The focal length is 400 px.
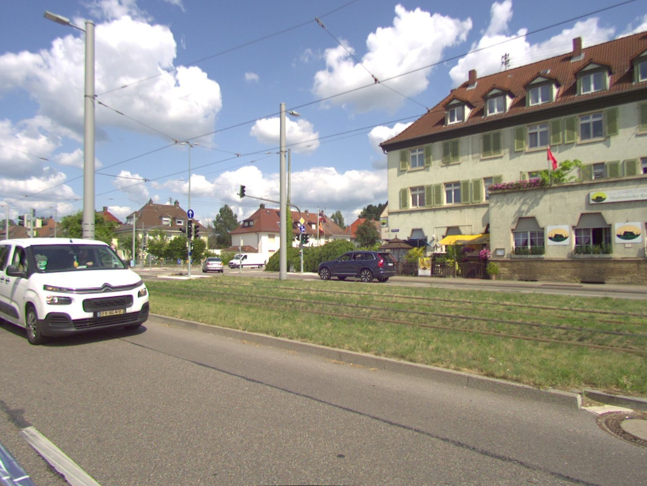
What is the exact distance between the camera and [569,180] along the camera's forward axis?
21.3m

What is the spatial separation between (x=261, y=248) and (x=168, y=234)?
16.3 metres

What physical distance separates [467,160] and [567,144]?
19.8 feet

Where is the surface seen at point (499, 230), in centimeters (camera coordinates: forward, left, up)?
(2351, -1004, 69)

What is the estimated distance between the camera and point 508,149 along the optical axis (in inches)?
1083

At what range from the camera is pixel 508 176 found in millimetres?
27496

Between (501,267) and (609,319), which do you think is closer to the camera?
(609,319)

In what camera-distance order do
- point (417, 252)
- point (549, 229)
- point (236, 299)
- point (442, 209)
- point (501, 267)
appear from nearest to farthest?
point (236, 299), point (549, 229), point (501, 267), point (417, 252), point (442, 209)

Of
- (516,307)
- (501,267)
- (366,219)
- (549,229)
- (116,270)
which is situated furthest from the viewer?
(366,219)

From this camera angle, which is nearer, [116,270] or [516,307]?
[116,270]

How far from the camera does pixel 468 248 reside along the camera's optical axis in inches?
1028

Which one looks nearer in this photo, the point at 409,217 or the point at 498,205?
the point at 498,205

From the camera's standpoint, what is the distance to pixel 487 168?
28.4 meters

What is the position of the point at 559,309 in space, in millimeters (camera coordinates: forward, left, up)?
(9870, -5638, -1548)

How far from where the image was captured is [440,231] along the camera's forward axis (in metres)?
30.4

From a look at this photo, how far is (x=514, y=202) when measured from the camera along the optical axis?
2303cm

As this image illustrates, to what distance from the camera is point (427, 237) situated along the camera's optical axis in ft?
102

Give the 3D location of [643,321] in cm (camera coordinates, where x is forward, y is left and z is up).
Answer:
(794, -610, -145)

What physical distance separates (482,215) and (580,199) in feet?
25.4

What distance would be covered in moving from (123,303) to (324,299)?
5985mm

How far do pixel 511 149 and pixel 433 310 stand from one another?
2166cm

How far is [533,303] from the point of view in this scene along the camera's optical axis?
1098 cm

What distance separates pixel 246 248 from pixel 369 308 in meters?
66.2
